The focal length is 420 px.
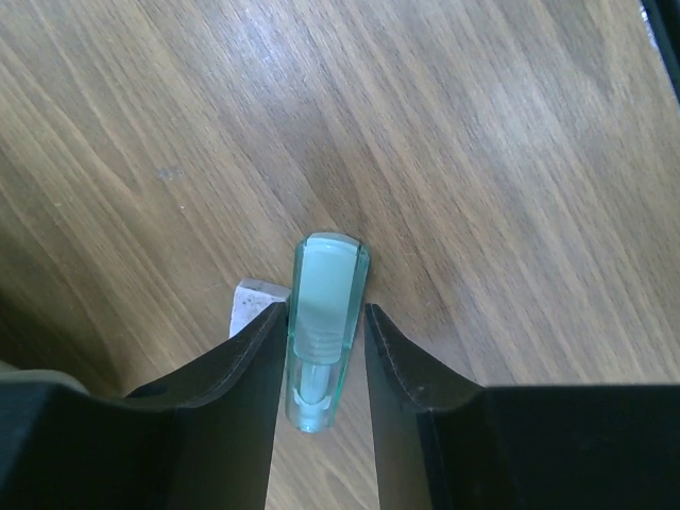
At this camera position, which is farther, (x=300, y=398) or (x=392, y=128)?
(x=300, y=398)

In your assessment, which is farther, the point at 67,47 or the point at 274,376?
the point at 67,47

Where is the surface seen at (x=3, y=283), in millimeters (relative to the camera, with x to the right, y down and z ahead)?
(-153, 10, 186)

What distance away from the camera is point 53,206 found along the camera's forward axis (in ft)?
0.562

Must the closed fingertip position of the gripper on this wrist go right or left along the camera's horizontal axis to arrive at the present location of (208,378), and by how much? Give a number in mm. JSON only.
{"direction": "left", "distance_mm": 20}

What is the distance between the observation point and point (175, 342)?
182mm

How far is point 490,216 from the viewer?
0.147 metres

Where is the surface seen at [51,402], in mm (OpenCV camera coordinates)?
(-24, 12, 34)

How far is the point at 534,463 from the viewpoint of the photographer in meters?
0.030

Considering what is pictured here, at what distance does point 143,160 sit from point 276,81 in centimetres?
6.1

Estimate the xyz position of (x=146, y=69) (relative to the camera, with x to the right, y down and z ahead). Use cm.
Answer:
(-7.1, -6.9, 14.9)

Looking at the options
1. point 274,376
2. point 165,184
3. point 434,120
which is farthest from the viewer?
point 165,184

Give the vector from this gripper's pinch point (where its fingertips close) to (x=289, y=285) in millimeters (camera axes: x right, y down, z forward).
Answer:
(-15, -9, 17)

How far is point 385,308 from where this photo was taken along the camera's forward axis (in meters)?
0.163

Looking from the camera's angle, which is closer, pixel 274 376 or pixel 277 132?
pixel 274 376

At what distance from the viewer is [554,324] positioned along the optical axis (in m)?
0.155

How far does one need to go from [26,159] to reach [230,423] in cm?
15.8

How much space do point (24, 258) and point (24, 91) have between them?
7.0cm

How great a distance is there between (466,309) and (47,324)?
186 mm

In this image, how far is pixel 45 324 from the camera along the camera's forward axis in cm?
19.0

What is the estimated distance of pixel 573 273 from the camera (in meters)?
0.149

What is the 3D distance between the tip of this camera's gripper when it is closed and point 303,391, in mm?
38

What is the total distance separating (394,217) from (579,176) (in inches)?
2.50

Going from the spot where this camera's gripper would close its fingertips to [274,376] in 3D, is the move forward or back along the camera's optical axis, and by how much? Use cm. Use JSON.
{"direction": "back", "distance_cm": 3.1}

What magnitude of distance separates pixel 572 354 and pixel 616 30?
11.1 cm

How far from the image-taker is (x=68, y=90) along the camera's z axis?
0.511 ft

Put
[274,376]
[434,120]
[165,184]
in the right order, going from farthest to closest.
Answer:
[165,184] → [434,120] → [274,376]
